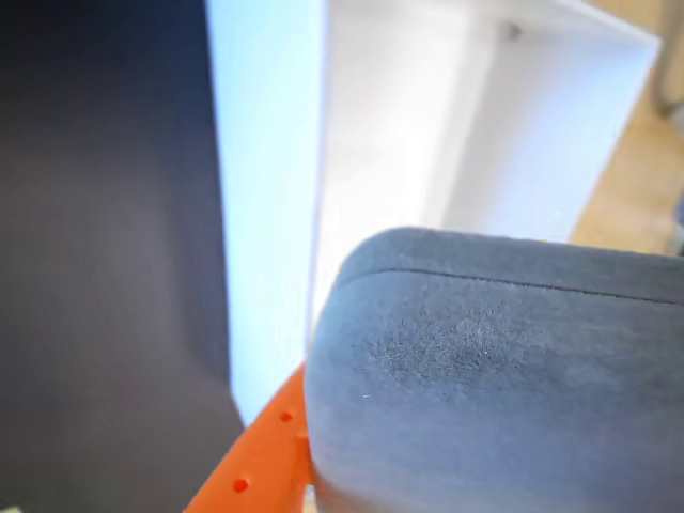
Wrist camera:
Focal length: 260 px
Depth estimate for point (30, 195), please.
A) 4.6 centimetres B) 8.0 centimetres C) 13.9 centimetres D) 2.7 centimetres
C
